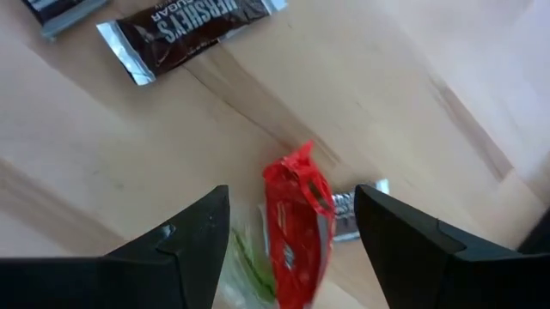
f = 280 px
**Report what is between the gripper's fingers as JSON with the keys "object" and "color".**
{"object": "shiny wrapped item with a twisted end", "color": "red"}

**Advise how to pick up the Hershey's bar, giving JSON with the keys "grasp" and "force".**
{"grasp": "pinch across the narrow width near the middle", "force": "gentle, to avoid breaking the bar or tearing the wrapper"}

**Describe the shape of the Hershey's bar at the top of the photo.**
A flat, narrow rectangle

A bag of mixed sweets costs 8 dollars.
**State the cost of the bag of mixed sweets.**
8 dollars

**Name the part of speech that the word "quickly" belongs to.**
Adverb

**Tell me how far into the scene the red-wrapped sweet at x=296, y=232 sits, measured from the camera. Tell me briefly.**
Around 5.1 inches.

